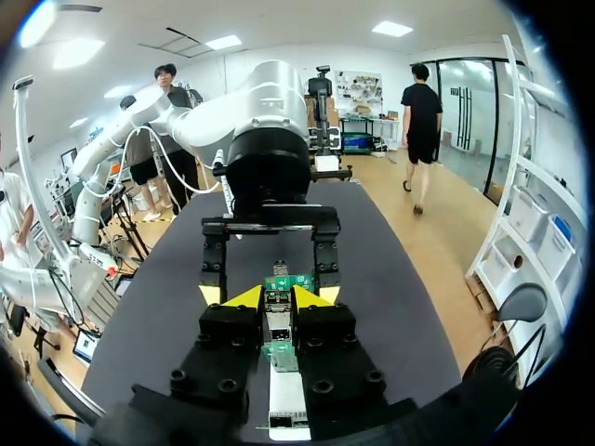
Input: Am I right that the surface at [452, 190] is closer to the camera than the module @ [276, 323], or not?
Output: No
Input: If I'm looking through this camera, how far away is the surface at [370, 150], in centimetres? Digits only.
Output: 337
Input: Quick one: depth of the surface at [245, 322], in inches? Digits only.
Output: 3
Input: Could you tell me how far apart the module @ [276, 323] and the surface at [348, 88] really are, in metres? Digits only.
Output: 4.22
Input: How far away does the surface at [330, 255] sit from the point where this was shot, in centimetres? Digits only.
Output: 18
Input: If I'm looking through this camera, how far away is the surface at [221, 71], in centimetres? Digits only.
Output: 287
